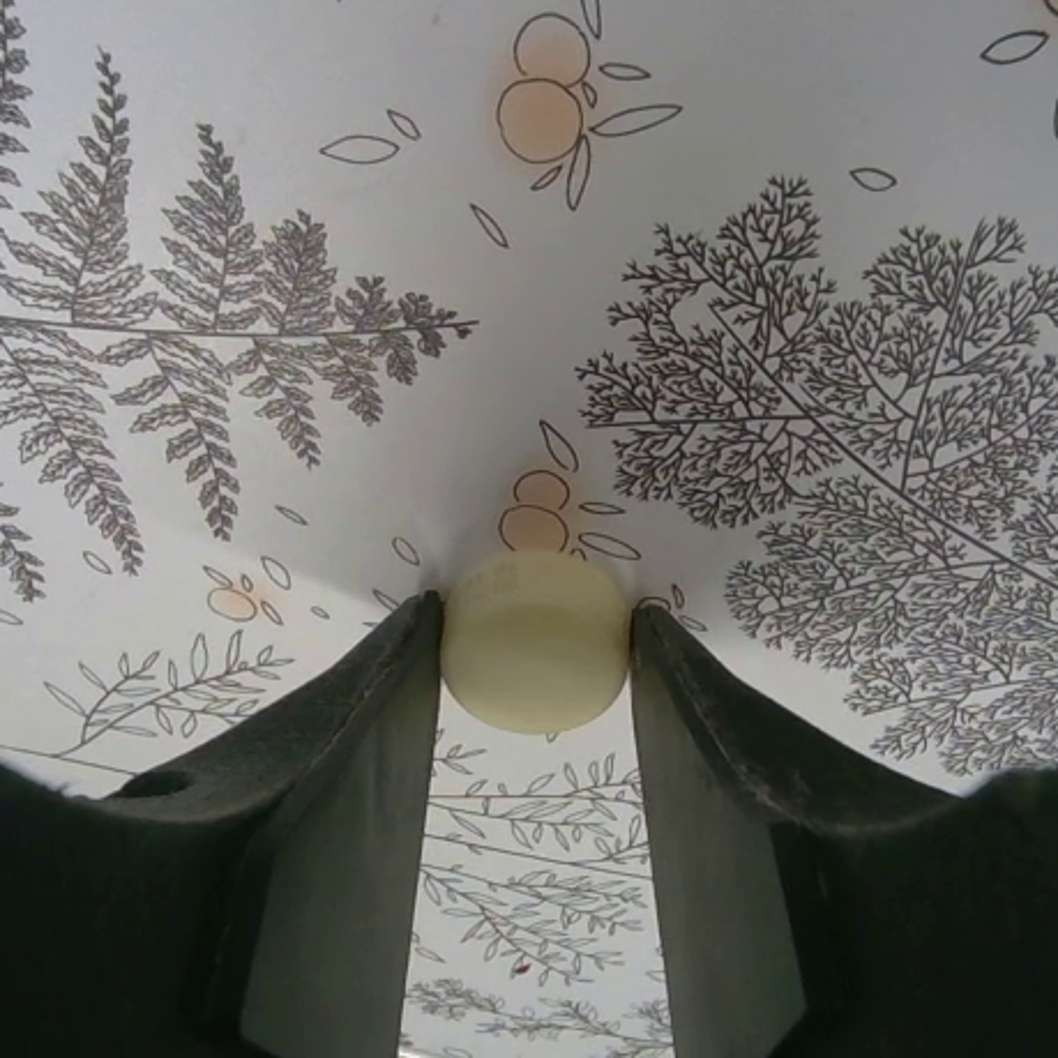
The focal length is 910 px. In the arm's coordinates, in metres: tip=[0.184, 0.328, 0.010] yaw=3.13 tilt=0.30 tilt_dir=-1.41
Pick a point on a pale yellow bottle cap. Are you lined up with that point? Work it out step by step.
Pale yellow bottle cap: at (535, 618)
Where the gripper would land: (533, 617)
Gap right in the picture ≈ 0.001 m
Gap up in the picture ≈ 0.007 m
Picture right, in the arm's axes = (cos(yaw), sin(yaw)) = (cos(3.13), sin(3.13)) = (-1.000, 0.012)
Picture up, in the arm's axes = (-sin(yaw), cos(yaw)) = (-0.012, -1.000)
Move = gap right × picture right + gap up × picture up = 0.001 × (-1.000, 0.012) + 0.007 × (-0.012, -1.000) = (-0.001, -0.007) m
Target = tip + move = (0.184, 0.328) + (-0.001, -0.007) = (0.183, 0.321) m
Distance to move = √((-0.001)² + (-0.007)²) = 0.007 m
Lined up (within 0.02 m)? 0.007 < 0.02, so yes
